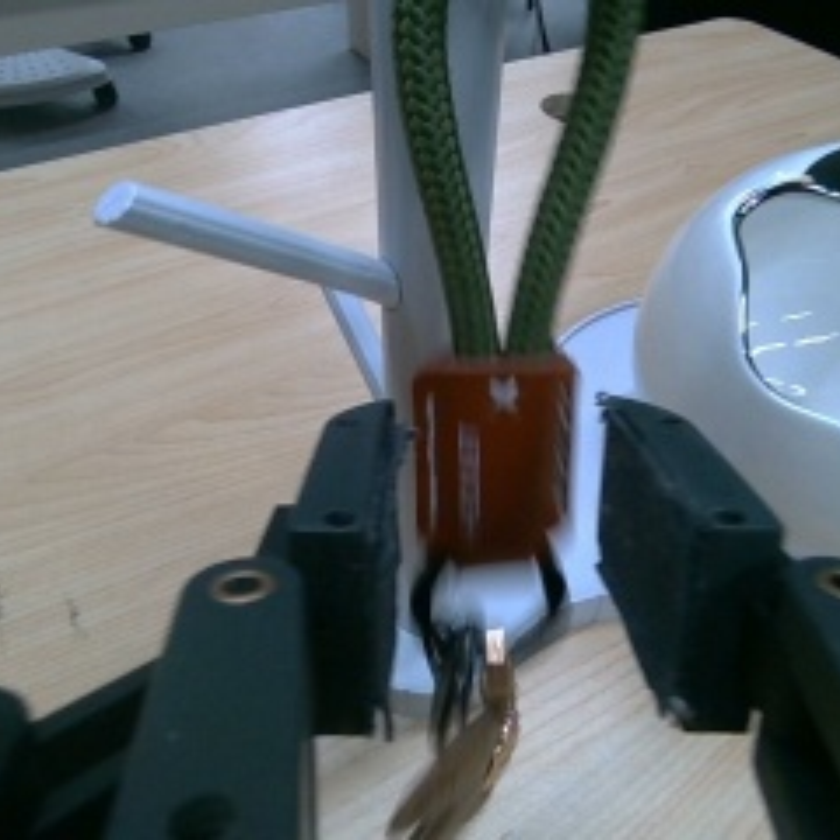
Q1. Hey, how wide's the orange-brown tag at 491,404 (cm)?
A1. 2.0 centimetres

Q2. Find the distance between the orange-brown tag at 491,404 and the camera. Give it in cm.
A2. 9.9 centimetres

